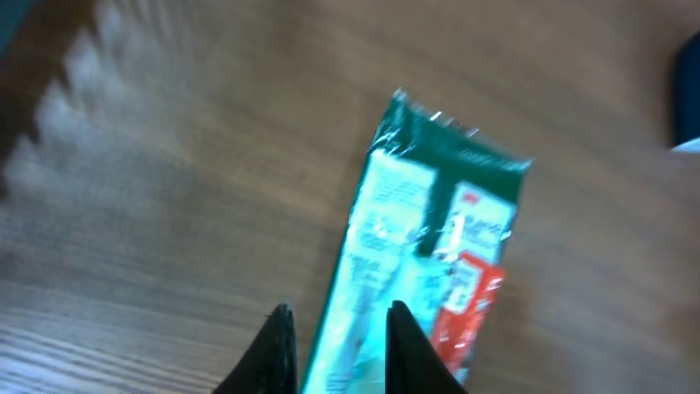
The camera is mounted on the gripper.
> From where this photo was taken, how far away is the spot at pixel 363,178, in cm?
That's 25.5 centimeters.
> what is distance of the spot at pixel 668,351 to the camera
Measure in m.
Roughly 0.355 meters from the viewpoint.
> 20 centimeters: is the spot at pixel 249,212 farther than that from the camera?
Yes
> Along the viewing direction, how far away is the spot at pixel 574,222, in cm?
32.4 centimeters.
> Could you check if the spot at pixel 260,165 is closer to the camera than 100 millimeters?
No
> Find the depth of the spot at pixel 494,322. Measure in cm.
Estimated at 29.6 centimeters.
